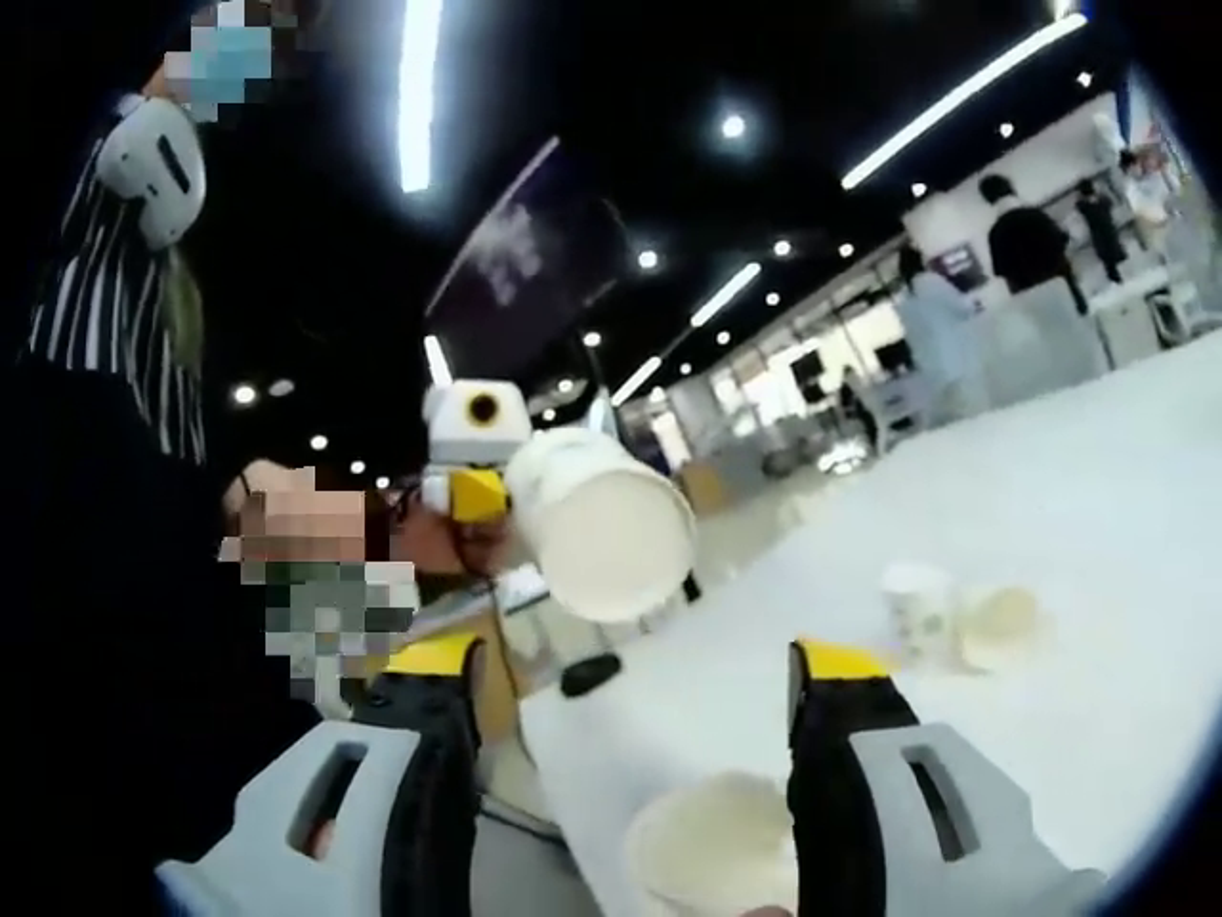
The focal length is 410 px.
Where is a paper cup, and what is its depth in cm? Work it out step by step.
Pixel: (604, 524)
Opposite edges: (533, 556), (669, 482)
Size in the image = √((669 − 533)² + (556 − 482)²) = 155 px
Actual size ≈ 4.8 cm
Distance = focal length × actual size ÷ size in the image = 410 × 4.8 ÷ 155 = 12.7 cm
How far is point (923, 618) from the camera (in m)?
0.234
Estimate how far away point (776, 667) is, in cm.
36.5
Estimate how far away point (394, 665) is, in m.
0.083
